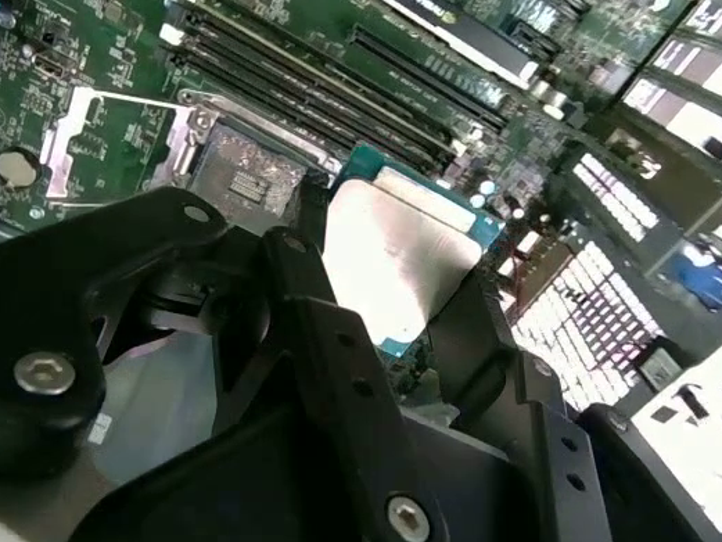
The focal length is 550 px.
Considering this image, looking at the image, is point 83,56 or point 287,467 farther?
point 83,56

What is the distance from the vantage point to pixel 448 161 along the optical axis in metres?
0.284

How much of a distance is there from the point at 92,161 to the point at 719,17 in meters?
0.324

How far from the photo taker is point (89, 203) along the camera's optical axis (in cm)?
30.7

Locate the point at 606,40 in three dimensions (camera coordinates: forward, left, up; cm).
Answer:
(27.0, -11.9, 11.1)

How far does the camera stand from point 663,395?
0.622 ft

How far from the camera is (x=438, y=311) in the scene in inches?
6.21

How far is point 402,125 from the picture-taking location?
28.6cm

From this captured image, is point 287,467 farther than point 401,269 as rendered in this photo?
No

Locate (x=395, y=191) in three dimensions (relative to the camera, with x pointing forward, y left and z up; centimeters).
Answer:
(14.1, -0.9, 2.0)

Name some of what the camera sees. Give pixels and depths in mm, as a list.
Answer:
- cpu (399, 257): 148 mm
- motherboard (117, 56): 267 mm

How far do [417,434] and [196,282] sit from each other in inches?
1.97

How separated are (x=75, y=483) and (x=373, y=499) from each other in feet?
0.113

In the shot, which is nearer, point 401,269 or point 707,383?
point 401,269

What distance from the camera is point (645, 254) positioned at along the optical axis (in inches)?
8.55

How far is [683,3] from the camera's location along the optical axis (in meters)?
0.263

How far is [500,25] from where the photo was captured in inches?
10.43

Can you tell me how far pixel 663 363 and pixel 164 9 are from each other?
260 mm
